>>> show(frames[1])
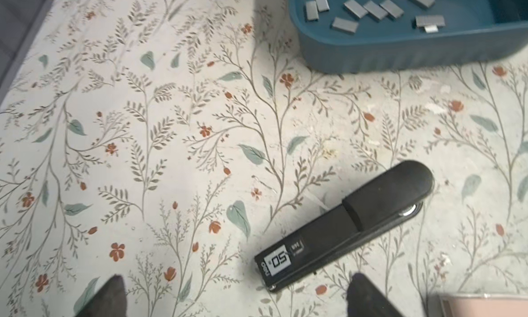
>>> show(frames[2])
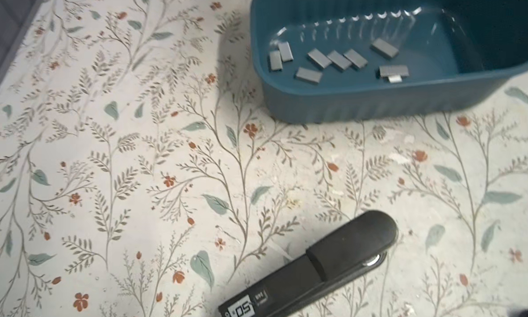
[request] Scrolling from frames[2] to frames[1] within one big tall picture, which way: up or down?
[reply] Down.
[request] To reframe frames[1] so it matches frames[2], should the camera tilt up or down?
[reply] Up.
